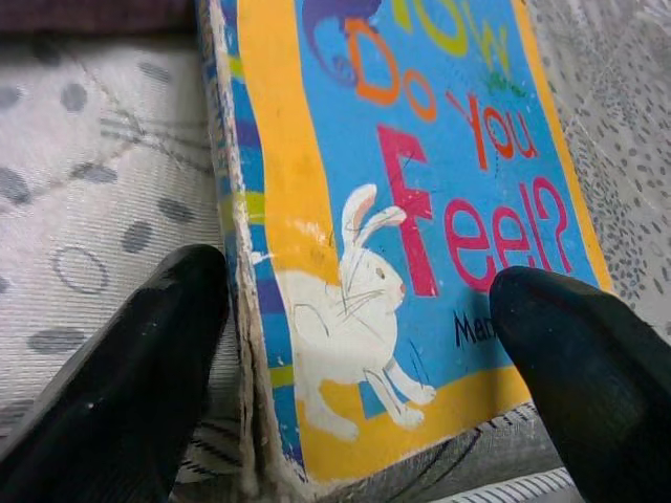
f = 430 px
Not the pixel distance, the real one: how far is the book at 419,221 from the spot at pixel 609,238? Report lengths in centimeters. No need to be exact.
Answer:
About 13 cm.
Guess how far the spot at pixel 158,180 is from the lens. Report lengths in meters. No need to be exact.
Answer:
About 0.10 m.
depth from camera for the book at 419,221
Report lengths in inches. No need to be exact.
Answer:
About 4 in.
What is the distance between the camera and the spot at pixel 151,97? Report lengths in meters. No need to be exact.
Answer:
About 0.11 m.
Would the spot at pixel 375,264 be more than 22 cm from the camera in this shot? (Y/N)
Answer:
N.
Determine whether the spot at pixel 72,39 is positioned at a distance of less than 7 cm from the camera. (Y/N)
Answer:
N.
